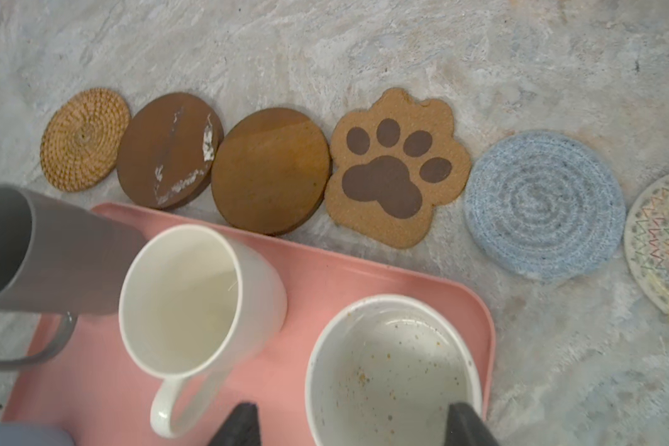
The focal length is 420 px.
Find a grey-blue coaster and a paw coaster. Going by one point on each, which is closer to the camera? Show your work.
Grey-blue coaster: at (544, 209), depth: about 30.5 cm
Paw coaster: at (402, 160), depth: about 34.3 cm
Compare the depths: 30.5 < 34.3
Closer to the camera: grey-blue coaster
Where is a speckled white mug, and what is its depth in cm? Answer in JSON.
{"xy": [390, 364], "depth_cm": 29.6}
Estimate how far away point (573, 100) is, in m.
0.329
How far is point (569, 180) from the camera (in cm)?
30.7
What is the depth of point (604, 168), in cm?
30.4
